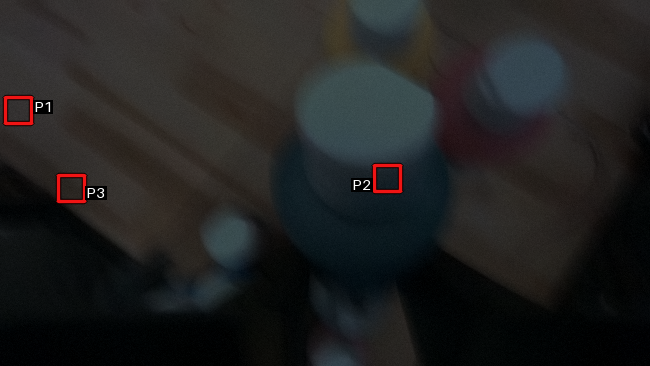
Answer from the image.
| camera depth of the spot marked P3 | 30.0 centimetres. |
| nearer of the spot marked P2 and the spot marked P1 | The spot marked P2. |
